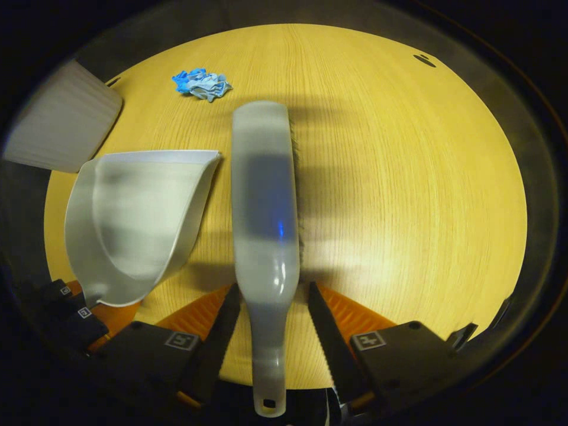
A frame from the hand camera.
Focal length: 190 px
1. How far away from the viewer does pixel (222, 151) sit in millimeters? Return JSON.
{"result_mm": 158}
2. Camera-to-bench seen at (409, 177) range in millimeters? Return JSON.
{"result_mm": 149}
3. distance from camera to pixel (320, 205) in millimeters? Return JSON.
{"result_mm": 151}
